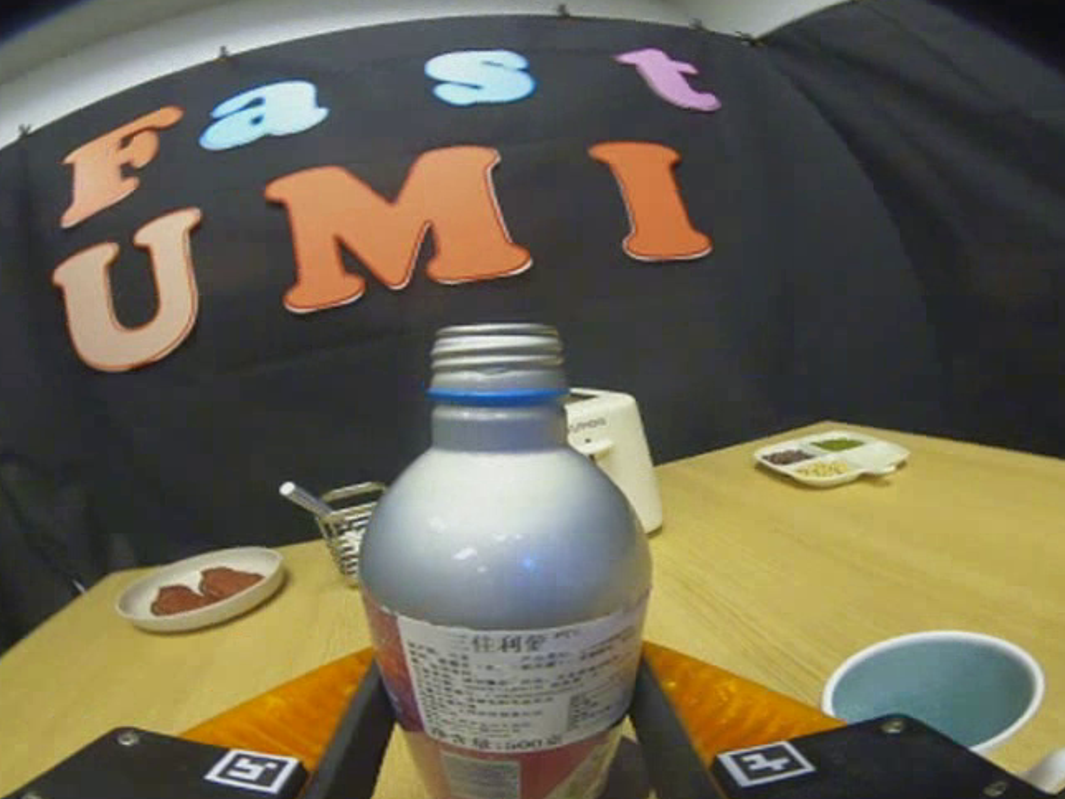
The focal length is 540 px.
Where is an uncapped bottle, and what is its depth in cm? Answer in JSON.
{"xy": [502, 590], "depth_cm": 9.4}
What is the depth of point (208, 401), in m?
0.685
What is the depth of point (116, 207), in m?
0.583
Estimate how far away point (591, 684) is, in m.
0.103
